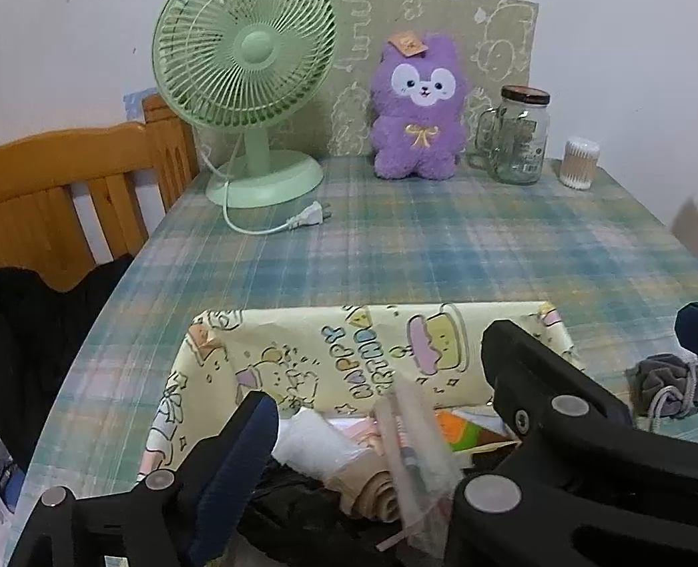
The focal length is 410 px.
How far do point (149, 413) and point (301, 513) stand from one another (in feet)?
0.56

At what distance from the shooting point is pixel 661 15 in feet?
1.50

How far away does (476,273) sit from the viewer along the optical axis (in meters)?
0.40

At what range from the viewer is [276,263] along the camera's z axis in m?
0.43

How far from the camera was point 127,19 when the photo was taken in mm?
505

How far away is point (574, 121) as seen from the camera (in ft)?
2.01

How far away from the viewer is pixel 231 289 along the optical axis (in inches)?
15.58

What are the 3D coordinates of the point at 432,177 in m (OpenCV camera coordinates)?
(0.118, -0.154, 0.576)

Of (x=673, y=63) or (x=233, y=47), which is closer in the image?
(x=233, y=47)

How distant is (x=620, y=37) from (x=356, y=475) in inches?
30.19

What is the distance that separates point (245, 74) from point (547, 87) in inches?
19.49

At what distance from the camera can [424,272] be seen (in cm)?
40.2

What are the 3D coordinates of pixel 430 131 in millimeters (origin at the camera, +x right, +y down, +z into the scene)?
(109, -212, 537)

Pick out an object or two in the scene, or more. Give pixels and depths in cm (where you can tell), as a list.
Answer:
- wooden headboard [49,201]
- yellow cartoon-print fabric box [342,348]: 21.8 cm
- grey scrunchie [669,385]: 22.8 cm
- rolled white cloth [309,441]: 21.0 cm
- beige roll [369,498]: 16.6 cm
- black cloth [329,545]: 16.3 cm

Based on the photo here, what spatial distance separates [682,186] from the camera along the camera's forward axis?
666 mm

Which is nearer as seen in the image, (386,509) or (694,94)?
(386,509)

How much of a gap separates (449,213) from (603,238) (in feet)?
0.66

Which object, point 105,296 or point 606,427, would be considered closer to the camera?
point 606,427
